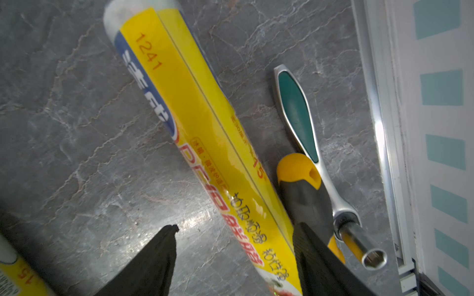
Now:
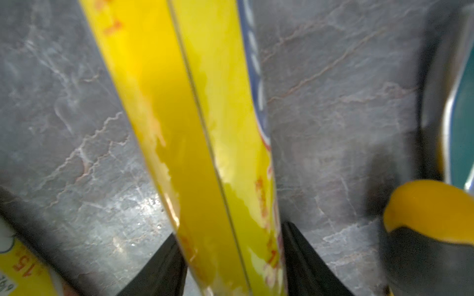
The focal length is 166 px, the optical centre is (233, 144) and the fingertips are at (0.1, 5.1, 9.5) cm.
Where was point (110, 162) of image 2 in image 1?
[98, 177]
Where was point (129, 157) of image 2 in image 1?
[112, 172]
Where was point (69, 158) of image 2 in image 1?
[67, 180]
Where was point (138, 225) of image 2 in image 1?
[120, 226]
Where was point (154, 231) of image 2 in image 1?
[132, 229]
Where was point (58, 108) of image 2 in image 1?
[62, 146]
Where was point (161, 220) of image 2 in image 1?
[138, 217]
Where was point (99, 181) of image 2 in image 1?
[89, 194]
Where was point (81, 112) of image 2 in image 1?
[78, 146]
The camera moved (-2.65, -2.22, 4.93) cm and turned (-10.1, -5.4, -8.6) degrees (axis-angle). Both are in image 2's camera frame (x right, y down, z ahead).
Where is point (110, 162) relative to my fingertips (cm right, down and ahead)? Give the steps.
In image 1: (98, 177)
Lens distortion: small
Without the rotation = (98, 177) rotated by (10.1, 5.4, 8.6) degrees = (122, 128)
Parallax in y = 128 - 162 = -34 px
Pixels from centre = 128 - 144 = -16 px
Depth = (focal length * move down - pixels from centre * move ahead) / parallax = (166 * (-2.22) - (-16) * 4.93) / (-34) = (-368.52 - (-78.88)) / (-34) = -289.64 / (-34) = 8.5 cm
Right of the camera = (x - centre x) * depth / focal length = (110 - 233) * 8.5 / 166 = -6.3 cm
Down from the camera = (y - centre y) * depth / focal length = (162 - 144) * 8.5 / 166 = 0.9 cm
Offset = (right, down, depth) - fingertips = (-6.3, 0.9, 8.5) - (0.1, 5.1, 9.5) = (-6.4, -4.2, -1.0) cm
Would closing now pinch that exact spot? no
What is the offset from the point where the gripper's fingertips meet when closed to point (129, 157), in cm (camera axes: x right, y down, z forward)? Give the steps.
In image 1: (112, 172)
Lens distortion: small
Without the rotation = (112, 172) rotated by (10.1, 5.4, 8.6) degrees = (134, 126)
Parallax in y = 126 - 157 = -31 px
Pixels from centre = 126 - 144 = -18 px
Depth = (focal length * move down - pixels from centre * move ahead) / parallax = (166 * (-2.22) - (-18) * 4.93) / (-31) = (-368.52 - (-88.74)) / (-31) = -279.78 / (-31) = 9.0 cm
Right of the camera = (x - centre x) * depth / focal length = (129 - 233) * 9.0 / 166 = -5.6 cm
Down from the camera = (y - centre y) * depth / focal length = (157 - 144) * 9.0 / 166 = 0.7 cm
Offset = (right, down, depth) - fingertips = (-5.6, 0.7, 9.0) - (0.1, 5.1, 9.5) = (-5.7, -4.4, -0.5) cm
Would closing now pinch that exact spot? no
